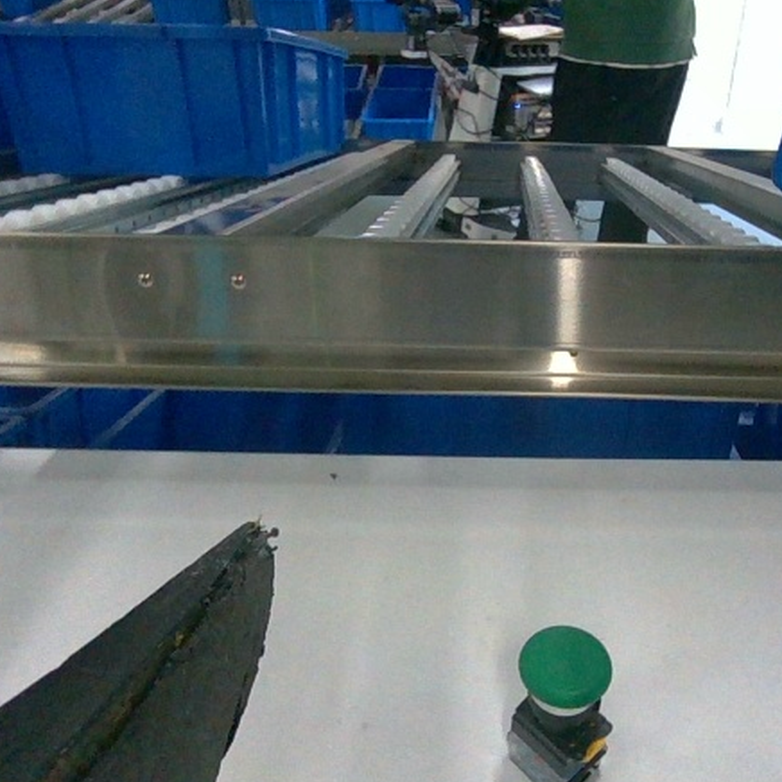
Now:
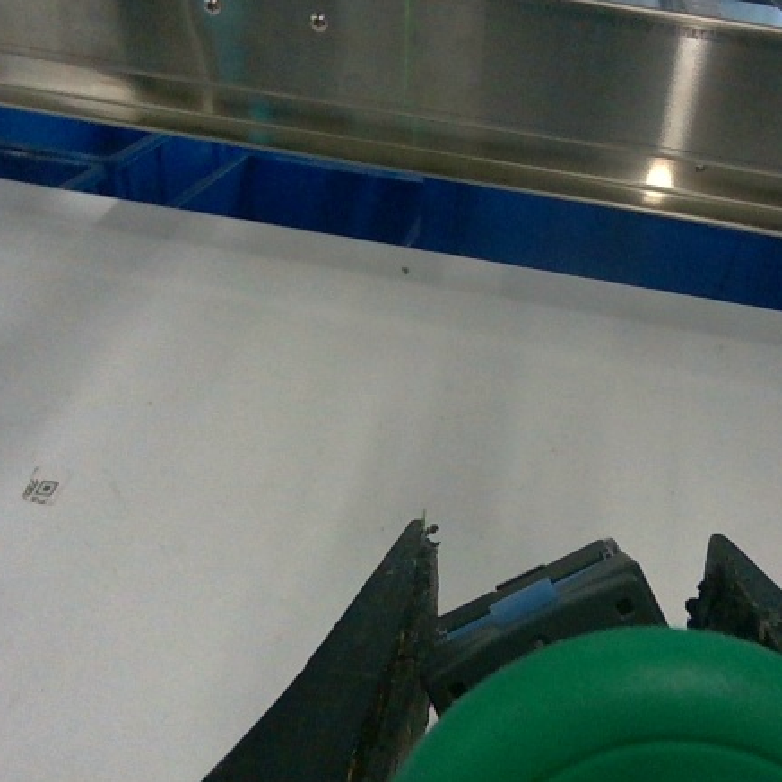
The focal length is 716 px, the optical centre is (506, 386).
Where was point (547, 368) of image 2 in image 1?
[474, 544]
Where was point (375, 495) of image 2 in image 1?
[329, 690]
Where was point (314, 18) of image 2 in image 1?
[234, 279]
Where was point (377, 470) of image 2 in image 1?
[329, 666]
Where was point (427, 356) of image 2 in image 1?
[363, 550]
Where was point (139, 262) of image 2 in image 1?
[80, 506]
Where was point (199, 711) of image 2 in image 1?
out of view
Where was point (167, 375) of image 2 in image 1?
[116, 609]
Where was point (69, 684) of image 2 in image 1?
out of view
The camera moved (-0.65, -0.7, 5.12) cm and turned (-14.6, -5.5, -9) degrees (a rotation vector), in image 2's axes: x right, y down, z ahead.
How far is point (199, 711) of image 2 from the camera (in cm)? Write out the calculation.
Same point in image 1: out of view, so can't triangulate
Estimated depth ≈ 26.8 cm
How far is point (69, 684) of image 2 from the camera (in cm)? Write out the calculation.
Same point in image 1: out of view, so can't triangulate
Estimated depth ≈ 27.1 cm
